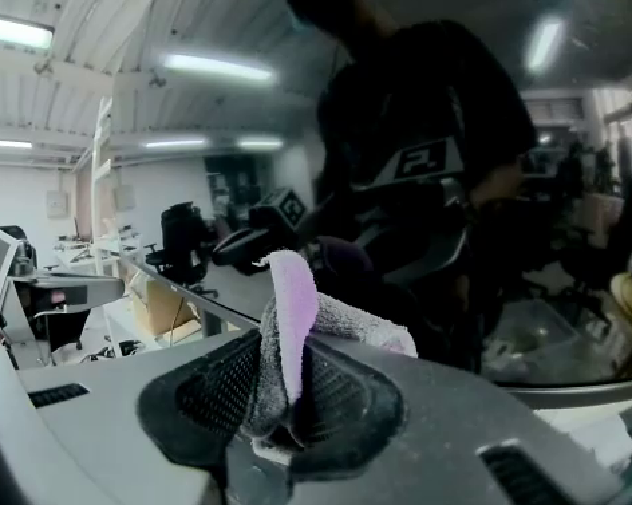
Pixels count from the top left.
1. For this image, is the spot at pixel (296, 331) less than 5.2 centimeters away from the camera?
No
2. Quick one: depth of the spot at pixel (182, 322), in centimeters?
Estimated at 82.4 centimeters.
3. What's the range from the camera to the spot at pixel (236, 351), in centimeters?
Depth: 8.0 centimeters.
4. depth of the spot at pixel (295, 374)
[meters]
Maybe 0.089 meters.
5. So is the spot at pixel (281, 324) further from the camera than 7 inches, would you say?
No
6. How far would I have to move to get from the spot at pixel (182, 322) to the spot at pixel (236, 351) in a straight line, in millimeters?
Somewhere around 996 millimeters.
